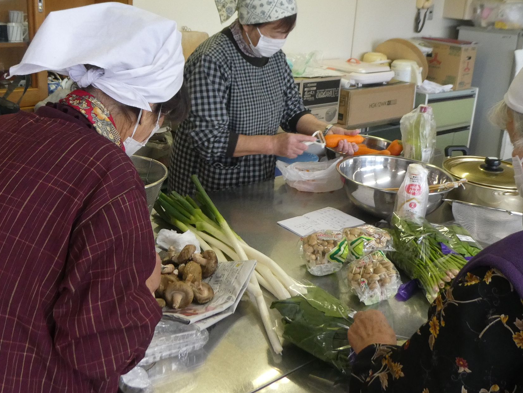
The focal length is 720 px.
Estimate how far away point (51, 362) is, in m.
1.296
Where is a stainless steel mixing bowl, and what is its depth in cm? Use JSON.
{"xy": [383, 178], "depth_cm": 218.4}
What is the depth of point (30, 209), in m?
1.270
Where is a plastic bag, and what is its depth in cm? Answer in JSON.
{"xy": [425, 255], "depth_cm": 166.3}
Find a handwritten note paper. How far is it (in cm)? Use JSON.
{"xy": [320, 221], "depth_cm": 199.8}
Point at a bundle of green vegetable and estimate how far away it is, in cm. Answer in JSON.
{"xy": [229, 247], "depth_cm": 178.5}
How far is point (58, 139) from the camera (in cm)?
132.2
